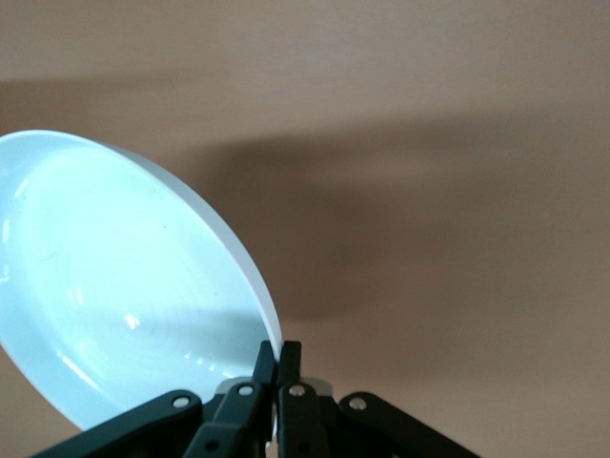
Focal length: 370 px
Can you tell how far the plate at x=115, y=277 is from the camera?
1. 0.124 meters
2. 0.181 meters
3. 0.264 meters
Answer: 2.
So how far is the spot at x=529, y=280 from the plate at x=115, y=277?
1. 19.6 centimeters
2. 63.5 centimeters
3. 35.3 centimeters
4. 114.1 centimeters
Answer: 3.
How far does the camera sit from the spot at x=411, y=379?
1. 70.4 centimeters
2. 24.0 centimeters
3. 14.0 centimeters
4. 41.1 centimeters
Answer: 4.
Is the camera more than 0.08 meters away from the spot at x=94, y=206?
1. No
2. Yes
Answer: 2.
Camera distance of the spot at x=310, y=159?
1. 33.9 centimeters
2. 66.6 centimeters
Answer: 1.
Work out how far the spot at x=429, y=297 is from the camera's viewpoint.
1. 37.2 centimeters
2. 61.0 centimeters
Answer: 1.
